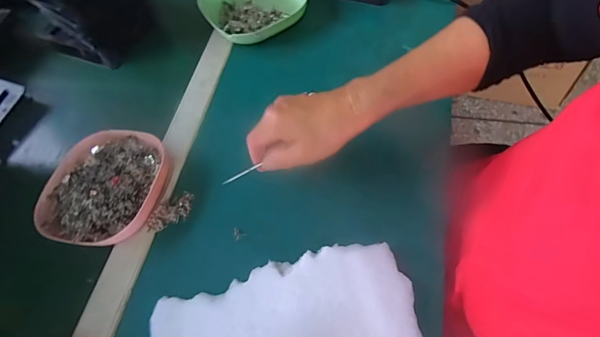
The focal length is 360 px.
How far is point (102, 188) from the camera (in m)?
0.39
